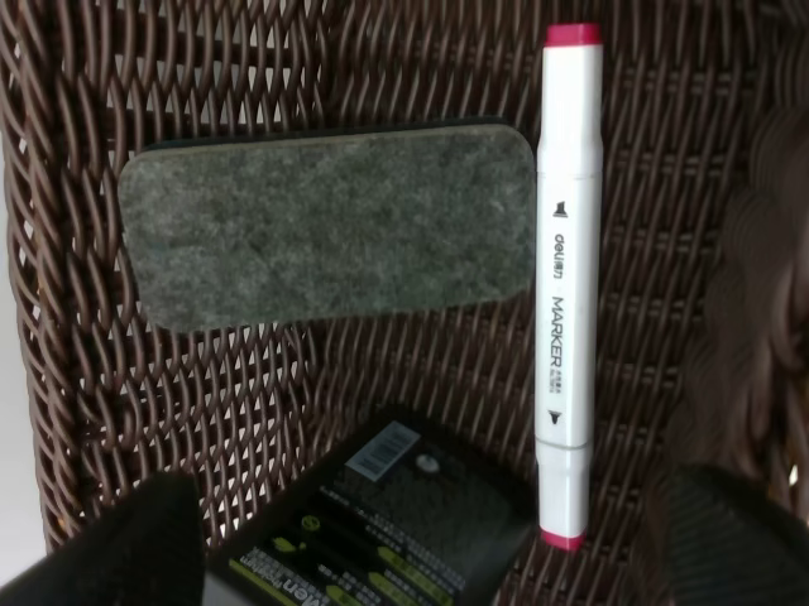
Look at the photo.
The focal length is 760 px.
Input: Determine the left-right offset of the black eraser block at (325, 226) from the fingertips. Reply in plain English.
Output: The off-center distance of the black eraser block at (325, 226) from the gripper centerline is 2.6 cm left.
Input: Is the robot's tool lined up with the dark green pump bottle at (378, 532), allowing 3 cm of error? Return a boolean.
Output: False
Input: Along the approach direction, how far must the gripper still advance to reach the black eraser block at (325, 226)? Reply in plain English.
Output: Projected onto the approach axis, the distance from the fingertips to the black eraser block at (325, 226) comes to 9.8 cm.
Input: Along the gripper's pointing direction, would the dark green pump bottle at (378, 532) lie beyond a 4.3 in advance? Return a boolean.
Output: False
